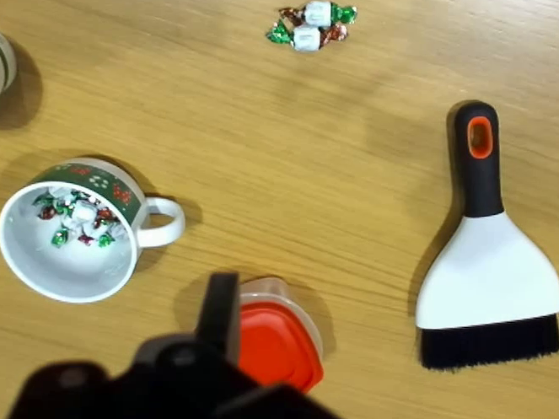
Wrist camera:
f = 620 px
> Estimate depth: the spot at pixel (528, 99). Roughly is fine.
It's about 55 cm away.
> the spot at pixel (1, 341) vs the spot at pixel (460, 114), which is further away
The spot at pixel (1, 341), it's more distant.
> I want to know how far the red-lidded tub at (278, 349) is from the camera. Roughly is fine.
About 58 cm.
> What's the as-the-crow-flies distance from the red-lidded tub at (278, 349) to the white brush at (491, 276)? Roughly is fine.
Roughly 22 cm.
